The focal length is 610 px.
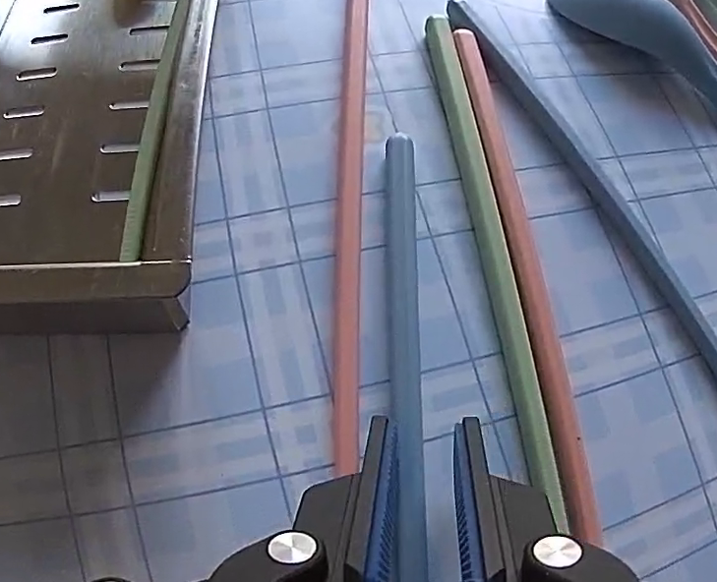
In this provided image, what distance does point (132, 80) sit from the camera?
0.170 metres

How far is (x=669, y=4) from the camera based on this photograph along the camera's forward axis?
183 millimetres

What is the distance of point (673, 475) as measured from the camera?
13.7cm

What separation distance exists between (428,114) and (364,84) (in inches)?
0.83

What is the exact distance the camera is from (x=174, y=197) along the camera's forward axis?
4.37 inches

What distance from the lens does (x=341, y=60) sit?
180 mm

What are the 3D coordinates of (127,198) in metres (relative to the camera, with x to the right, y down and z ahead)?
(-0.063, -0.025, 0.155)

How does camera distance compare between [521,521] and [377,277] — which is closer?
[521,521]

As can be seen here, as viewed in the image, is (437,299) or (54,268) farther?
(437,299)

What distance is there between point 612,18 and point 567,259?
0.320ft

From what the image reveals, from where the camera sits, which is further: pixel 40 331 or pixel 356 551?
pixel 40 331

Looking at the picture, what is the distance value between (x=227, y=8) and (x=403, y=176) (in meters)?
0.090

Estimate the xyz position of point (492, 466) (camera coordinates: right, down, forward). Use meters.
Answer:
(0.031, 0.041, 0.136)

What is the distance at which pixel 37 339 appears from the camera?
138mm

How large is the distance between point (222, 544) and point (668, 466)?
0.366 feet

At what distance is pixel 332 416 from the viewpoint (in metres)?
0.138

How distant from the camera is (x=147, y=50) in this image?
0.574ft

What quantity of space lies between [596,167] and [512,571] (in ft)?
0.416

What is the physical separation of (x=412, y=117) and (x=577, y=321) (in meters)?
0.076

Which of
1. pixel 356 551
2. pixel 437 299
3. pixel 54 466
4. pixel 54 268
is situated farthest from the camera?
pixel 437 299

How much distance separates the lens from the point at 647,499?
13.4cm

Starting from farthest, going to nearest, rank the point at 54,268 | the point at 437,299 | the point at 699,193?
the point at 699,193, the point at 437,299, the point at 54,268

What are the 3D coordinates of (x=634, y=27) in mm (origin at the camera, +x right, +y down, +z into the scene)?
(96, -94, 183)
